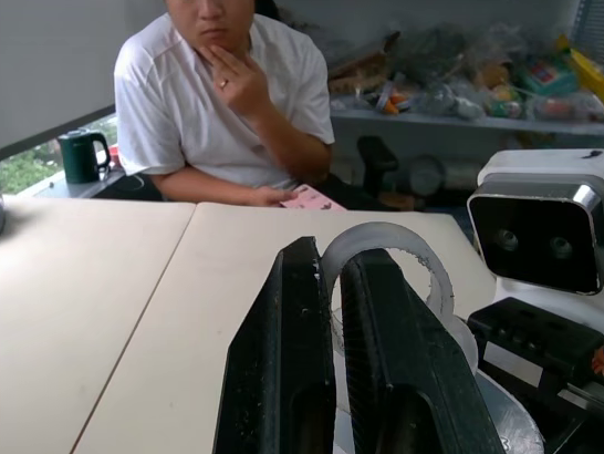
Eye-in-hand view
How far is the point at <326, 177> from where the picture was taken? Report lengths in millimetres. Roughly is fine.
1076 millimetres

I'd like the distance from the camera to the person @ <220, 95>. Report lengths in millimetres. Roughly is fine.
843 millimetres

